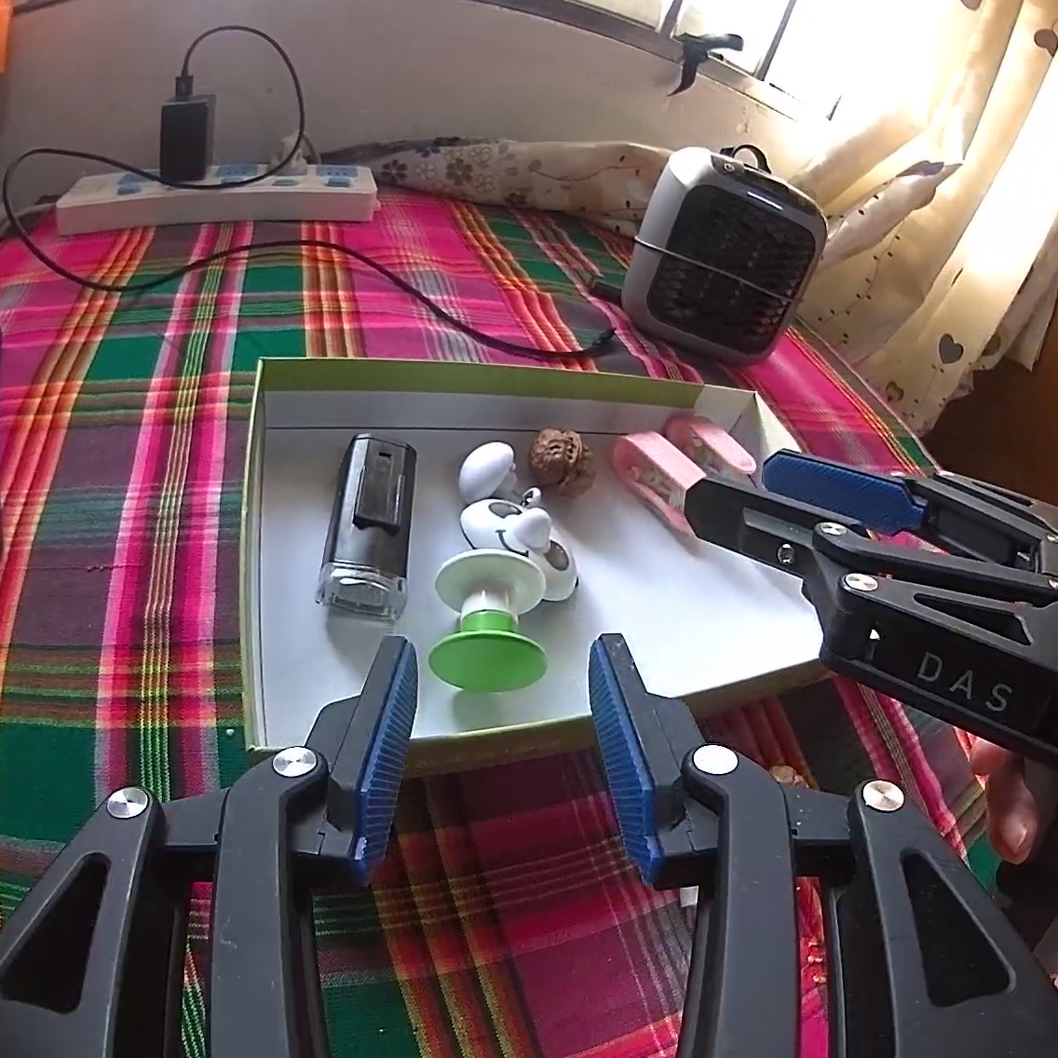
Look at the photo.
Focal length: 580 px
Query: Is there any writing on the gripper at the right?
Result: Yes, it says "DAS".
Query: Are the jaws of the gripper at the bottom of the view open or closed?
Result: The jaws are open, with a wide gap between them.
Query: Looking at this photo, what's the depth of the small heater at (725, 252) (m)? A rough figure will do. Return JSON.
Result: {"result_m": 0.32}
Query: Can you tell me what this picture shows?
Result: Two black grippers with blue pads are at a shallow box of small objects on a colourful plaid cloth, with a power strip and a small boxy appliance behind it.
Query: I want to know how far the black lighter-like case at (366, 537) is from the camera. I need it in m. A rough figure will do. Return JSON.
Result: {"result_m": 0.17}
